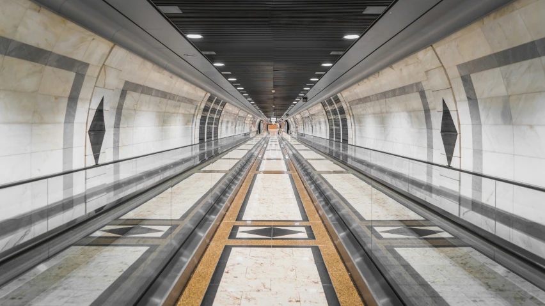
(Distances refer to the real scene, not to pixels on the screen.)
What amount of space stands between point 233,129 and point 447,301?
32.9 m

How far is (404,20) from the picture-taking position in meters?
5.19

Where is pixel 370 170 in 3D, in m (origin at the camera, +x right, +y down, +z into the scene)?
(3.11, 0.55, 9.70)

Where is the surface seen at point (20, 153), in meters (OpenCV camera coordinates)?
(-4.54, 0.00, 5.48)

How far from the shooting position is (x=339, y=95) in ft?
52.0

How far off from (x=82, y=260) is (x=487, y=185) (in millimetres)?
4599

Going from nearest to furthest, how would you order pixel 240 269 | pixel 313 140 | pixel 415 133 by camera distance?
pixel 240 269 → pixel 415 133 → pixel 313 140

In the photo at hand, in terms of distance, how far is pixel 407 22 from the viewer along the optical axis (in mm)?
5270

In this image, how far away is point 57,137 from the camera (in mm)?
6344

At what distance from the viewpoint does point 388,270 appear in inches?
130

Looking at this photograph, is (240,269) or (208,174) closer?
(240,269)

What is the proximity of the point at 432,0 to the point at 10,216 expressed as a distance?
6070 mm

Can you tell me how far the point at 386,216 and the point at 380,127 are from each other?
9752 mm

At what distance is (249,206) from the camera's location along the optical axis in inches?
293

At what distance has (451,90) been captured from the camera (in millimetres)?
7137

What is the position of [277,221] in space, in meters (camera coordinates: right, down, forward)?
(0.11, 1.39, 6.19)

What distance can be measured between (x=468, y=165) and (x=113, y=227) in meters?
7.23

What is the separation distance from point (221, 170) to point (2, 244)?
19.5ft

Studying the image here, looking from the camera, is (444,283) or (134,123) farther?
(134,123)

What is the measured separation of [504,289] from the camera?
8.26ft

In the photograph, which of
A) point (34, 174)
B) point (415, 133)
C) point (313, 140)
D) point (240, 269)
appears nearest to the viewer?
point (240, 269)

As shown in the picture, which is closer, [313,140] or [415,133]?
[415,133]

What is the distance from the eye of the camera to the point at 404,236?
3.48m
